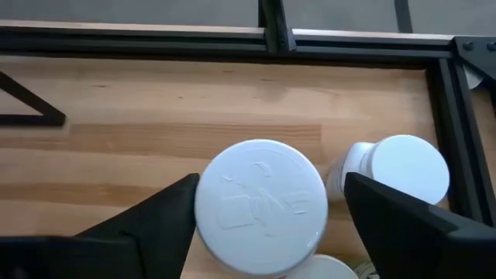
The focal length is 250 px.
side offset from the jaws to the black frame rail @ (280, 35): 0.5 inches right.
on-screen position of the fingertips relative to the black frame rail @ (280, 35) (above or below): Below.
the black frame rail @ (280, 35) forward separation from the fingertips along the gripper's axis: 5.7 inches.
